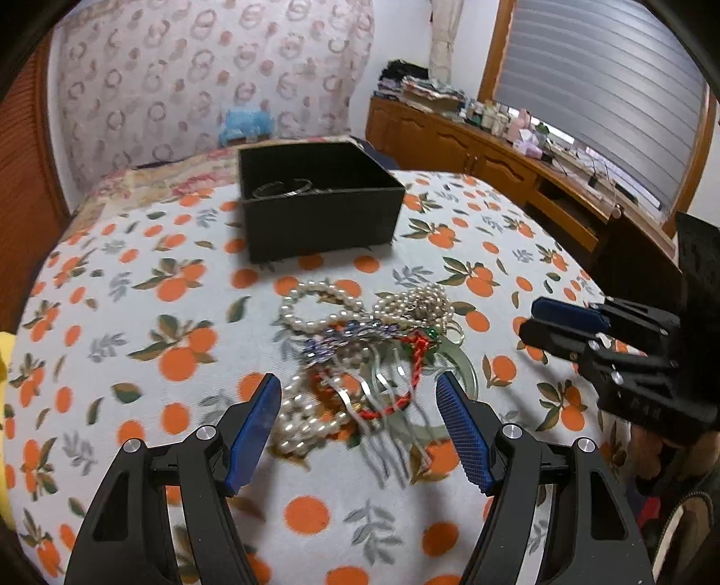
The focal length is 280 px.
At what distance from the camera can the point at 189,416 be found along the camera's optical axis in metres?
0.124

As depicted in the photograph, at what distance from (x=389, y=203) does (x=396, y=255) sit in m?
0.049

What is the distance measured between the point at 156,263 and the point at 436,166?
1691mm

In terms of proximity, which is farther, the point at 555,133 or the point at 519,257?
the point at 555,133

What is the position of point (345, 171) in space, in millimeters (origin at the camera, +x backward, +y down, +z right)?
(-293, -156, -17)

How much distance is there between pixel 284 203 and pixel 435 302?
0.129m

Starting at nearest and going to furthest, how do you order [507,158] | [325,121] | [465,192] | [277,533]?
[277,533], [465,192], [507,158], [325,121]

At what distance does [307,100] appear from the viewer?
62.92 inches

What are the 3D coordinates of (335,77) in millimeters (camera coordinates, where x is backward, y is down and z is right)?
(-1520, -1696, -181)

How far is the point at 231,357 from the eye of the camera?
154 mm

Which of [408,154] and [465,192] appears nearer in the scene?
[465,192]

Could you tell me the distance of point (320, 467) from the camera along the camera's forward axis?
122mm

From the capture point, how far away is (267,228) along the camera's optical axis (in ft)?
0.612

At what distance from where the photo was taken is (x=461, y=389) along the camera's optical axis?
10.0cm

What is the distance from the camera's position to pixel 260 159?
0.814ft

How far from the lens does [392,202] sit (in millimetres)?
212

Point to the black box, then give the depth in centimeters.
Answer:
(315,202), 18.5 centimeters

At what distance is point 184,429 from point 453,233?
0.971 ft
